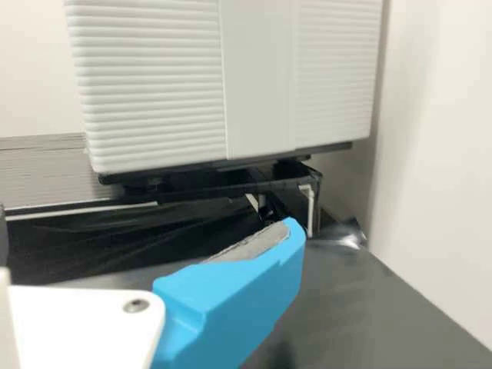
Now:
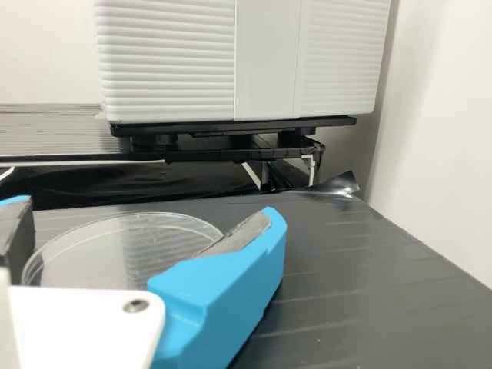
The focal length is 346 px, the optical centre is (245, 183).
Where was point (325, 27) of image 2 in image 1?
[313, 57]
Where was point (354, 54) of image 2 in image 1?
[345, 82]
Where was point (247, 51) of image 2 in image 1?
[235, 89]
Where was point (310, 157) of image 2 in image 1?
[308, 187]
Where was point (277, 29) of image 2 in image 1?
[265, 64]
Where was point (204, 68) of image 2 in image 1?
[192, 110]
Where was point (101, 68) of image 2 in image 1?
[84, 119]
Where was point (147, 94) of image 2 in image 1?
[134, 142]
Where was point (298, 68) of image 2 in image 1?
[289, 101]
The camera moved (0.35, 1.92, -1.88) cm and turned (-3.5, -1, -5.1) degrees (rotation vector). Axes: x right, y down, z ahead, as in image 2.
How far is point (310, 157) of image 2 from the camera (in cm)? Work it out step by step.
In image 1: (308, 187)
Lens distortion: small
With the camera's turn undone = (308, 187) rotated by (3.5, 1, 5.1) degrees = (315, 172)
Shift in y = 172 − 157 = 15 px
Pixels from centre = 172 − 183 = -11 px
Depth = (focal length × move down − pixels from centre × move ahead) ÷ shift = (346 × 1.92 − (-11) × (-1.88)) ÷ 15 = (664.32 − 20.68) ÷ 15 = 643.64 ÷ 15 = 42.9 cm
